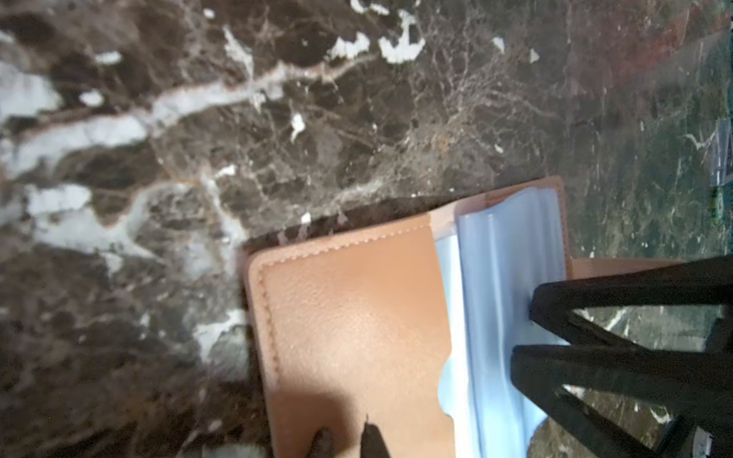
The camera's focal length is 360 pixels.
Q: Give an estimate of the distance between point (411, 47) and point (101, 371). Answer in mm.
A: Approximately 117 mm.
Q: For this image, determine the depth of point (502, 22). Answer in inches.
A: Roughly 6.0 in.
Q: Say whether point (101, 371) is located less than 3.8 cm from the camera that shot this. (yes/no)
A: no
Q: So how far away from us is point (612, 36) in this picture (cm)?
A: I'd say 22.7 cm.
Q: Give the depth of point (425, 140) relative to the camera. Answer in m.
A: The depth is 0.124 m.
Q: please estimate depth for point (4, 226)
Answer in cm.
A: Roughly 5.7 cm.
